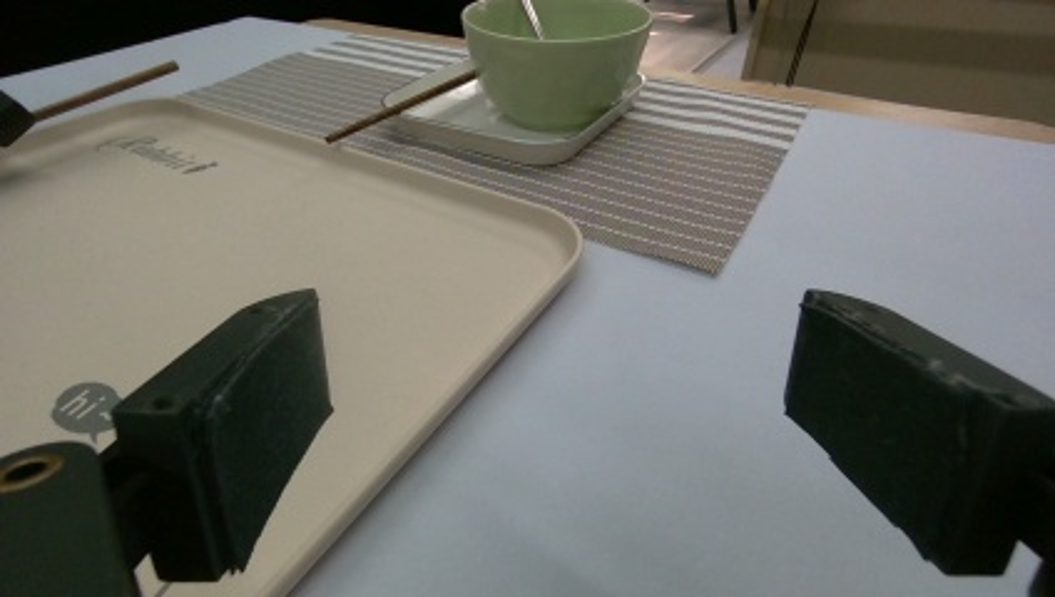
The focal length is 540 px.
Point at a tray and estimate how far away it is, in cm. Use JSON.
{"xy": [185, 212], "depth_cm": 29.2}
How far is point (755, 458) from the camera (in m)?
0.171
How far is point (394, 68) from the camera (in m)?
0.474
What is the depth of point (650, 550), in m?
0.150
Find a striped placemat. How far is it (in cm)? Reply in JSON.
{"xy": [660, 187], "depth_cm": 30.5}
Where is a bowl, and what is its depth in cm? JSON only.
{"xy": [556, 80], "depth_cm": 31.9}
